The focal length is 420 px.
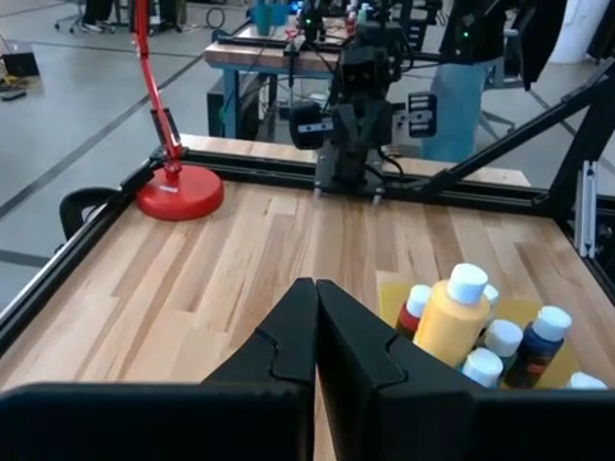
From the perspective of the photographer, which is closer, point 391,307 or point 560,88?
point 391,307

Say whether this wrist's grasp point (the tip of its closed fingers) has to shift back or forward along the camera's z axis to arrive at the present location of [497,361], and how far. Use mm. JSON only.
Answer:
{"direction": "forward", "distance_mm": 247}

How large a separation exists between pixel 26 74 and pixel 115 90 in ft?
2.749

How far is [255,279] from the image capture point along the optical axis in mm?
561

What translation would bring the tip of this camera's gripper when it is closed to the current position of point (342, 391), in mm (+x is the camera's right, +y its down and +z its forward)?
(5, 9, -34)

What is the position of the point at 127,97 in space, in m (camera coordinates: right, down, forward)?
(-1.545, -1.137, 3.440)

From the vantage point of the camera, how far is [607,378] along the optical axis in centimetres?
48.1

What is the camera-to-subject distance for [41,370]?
16.29 inches

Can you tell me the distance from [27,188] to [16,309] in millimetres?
2161

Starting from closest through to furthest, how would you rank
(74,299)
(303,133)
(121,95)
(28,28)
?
1. (74,299)
2. (303,133)
3. (121,95)
4. (28,28)

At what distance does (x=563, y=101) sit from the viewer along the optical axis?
0.656 metres

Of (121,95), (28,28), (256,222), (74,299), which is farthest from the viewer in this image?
(28,28)

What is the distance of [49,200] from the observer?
2.131m

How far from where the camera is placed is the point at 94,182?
7.523 ft

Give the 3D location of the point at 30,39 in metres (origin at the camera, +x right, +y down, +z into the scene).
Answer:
(-3.220, -2.227, 4.554)

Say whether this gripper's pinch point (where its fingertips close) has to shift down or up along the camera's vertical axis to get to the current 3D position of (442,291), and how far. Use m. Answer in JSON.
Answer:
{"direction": "down", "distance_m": 0.032}

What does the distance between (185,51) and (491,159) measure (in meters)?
4.511

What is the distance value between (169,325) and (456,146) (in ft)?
6.530

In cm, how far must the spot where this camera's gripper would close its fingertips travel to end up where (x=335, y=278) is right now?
47.2

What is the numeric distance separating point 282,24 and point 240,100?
0.425 meters

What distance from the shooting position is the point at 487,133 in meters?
3.053

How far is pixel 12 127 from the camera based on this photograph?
2.841 metres

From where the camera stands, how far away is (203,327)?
485 mm

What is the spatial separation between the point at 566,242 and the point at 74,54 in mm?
5032

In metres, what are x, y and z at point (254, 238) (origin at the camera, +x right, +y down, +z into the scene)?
(-0.083, 0.013, 0.634)

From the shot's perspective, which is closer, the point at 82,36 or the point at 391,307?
the point at 391,307

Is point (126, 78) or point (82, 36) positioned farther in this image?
point (82, 36)
